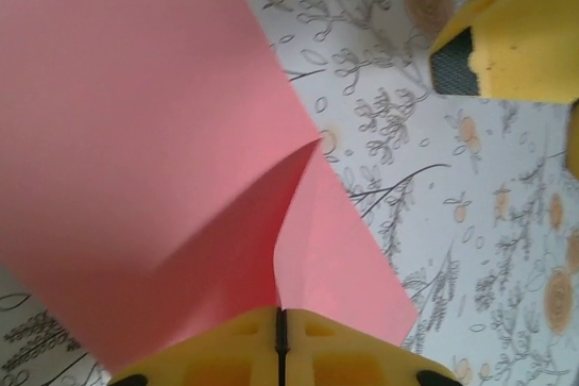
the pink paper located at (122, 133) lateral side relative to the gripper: left
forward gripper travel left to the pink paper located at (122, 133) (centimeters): 3.6
